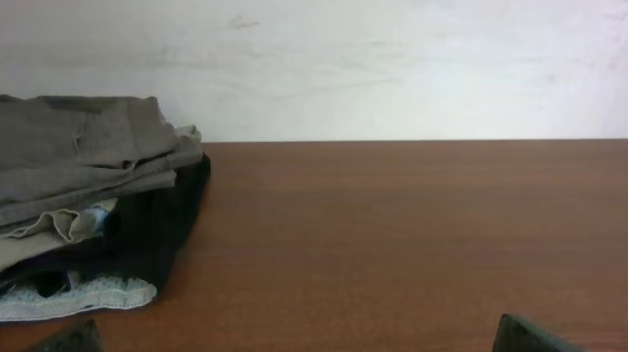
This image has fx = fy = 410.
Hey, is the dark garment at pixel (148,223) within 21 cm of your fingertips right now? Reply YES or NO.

NO.

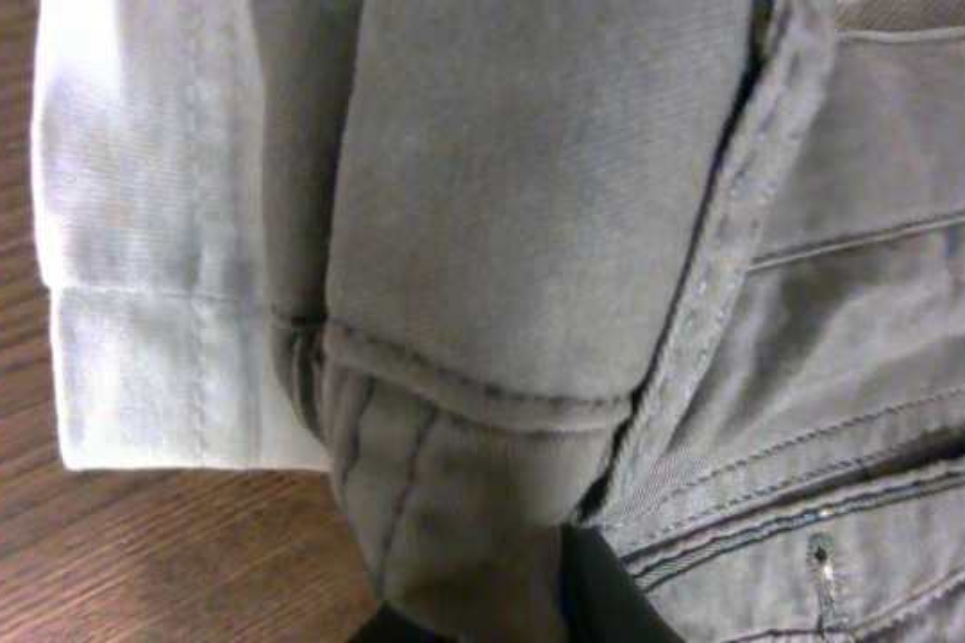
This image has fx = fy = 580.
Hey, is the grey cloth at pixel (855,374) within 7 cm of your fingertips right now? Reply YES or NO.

NO.

